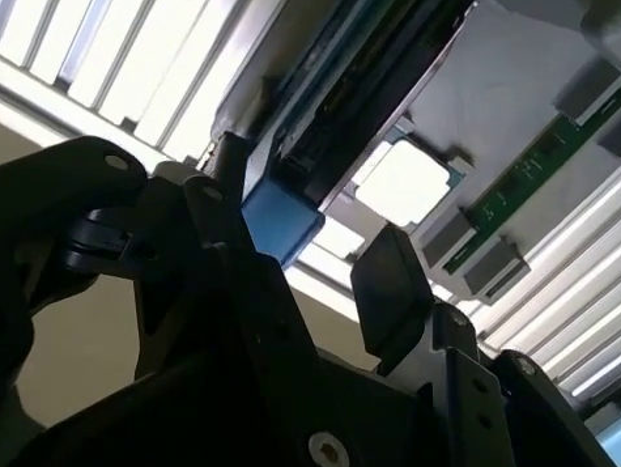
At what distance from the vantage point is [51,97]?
279 mm

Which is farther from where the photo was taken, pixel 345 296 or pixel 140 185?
pixel 345 296

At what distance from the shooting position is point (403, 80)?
12.5 cm

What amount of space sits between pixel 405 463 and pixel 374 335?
0.06 metres

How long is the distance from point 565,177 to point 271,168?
22.6 cm

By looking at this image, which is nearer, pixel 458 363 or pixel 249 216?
pixel 458 363

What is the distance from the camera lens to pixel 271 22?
259 millimetres

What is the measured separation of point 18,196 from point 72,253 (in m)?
0.01

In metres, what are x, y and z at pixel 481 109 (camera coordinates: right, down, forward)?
(0.091, -0.066, 0.279)

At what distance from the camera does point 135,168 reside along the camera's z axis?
0.10 meters

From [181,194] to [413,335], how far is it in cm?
6.4

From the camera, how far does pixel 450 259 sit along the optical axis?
0.990 feet

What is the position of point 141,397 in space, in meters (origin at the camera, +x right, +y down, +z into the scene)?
(-0.023, 0.023, 0.071)

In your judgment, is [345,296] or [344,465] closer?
[344,465]

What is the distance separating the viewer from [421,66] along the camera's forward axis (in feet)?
0.40

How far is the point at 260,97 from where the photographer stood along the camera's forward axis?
266 mm

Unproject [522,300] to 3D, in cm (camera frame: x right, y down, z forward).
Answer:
(14.2, 4.5, 35.4)

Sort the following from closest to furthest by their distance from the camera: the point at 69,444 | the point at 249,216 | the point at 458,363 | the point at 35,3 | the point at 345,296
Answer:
the point at 69,444 < the point at 458,363 < the point at 249,216 < the point at 35,3 < the point at 345,296

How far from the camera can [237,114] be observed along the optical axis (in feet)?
0.90

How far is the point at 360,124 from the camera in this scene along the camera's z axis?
13.1 centimetres

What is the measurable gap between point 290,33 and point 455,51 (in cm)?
8.4

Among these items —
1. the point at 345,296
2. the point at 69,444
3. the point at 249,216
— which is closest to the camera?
the point at 69,444
